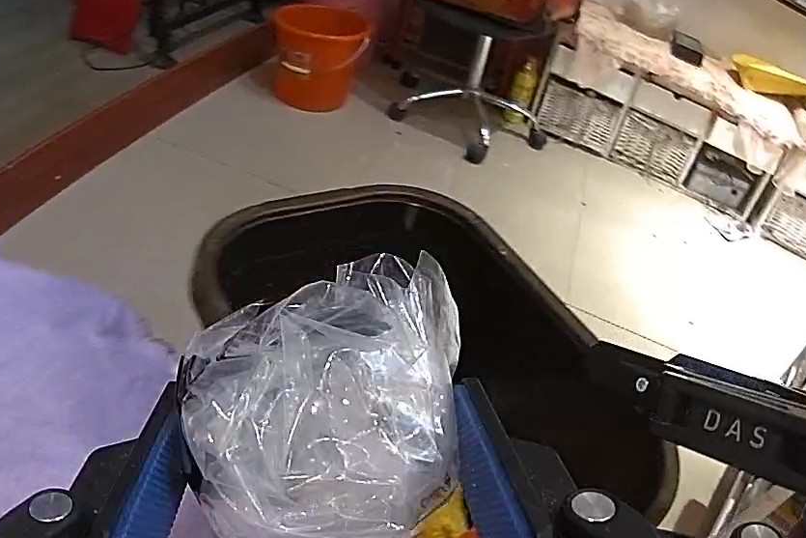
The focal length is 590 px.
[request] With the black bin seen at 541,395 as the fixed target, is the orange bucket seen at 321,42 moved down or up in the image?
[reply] Down
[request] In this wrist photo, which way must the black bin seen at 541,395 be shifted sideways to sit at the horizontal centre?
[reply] Left
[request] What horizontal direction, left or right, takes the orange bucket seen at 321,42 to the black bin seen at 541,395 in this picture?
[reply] Right
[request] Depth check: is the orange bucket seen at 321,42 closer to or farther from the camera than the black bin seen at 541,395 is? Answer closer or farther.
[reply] Farther
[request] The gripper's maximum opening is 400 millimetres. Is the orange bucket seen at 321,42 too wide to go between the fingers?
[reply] No
